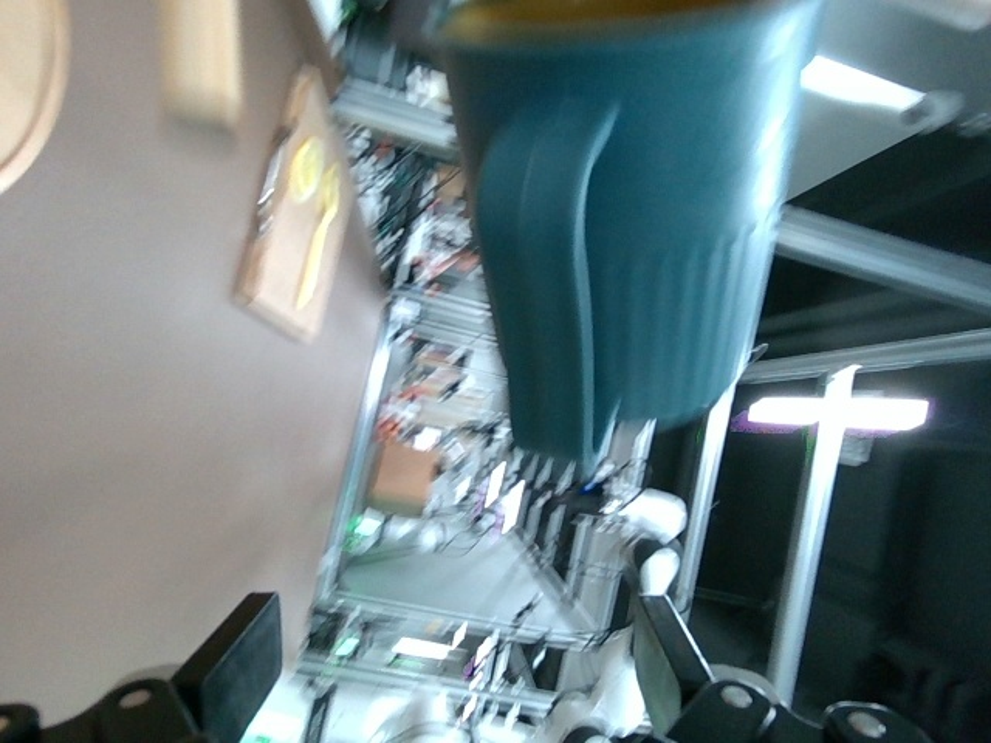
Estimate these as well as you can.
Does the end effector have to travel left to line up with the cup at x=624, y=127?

nope

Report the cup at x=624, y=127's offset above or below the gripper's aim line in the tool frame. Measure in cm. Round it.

up: 13

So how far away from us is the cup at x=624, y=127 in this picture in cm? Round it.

15

